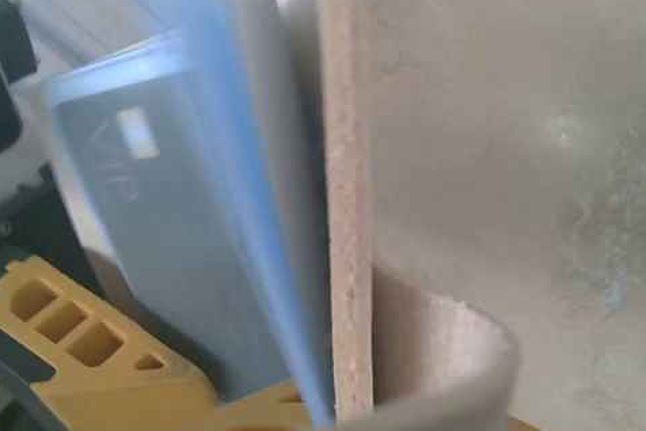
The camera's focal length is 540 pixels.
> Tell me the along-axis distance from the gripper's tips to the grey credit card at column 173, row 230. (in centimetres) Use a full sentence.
Only counting the approach direction, the grey credit card at column 173, row 230 is forward of the fingertip plane by 3.7 centimeters.
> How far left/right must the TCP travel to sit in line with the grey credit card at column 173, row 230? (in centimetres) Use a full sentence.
The sideways correction needed to align the end effector with the grey credit card at column 173, row 230 is 4.2 centimeters left.
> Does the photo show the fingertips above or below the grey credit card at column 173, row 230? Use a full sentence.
The fingertips appear below the grey credit card at column 173, row 230 in the photo.
